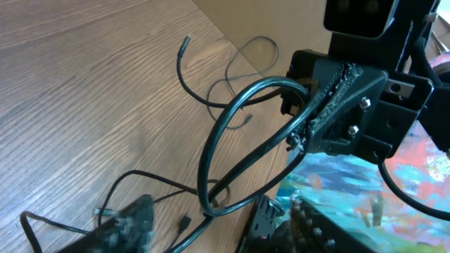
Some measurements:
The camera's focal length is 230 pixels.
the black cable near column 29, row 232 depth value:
0.318 meters.
